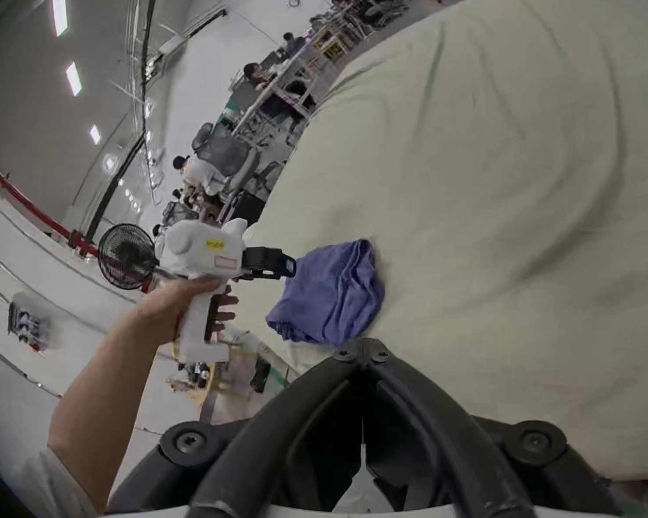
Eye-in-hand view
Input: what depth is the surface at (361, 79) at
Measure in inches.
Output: 33.5 inches.
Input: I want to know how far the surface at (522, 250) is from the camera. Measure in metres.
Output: 0.232 metres.
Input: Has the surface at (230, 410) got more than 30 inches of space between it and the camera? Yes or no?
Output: Yes.
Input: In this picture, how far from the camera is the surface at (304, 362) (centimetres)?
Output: 45.4 centimetres.
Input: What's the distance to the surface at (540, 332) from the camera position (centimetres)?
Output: 18.9 centimetres.
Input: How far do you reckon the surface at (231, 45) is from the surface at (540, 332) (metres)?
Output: 10.785 metres.
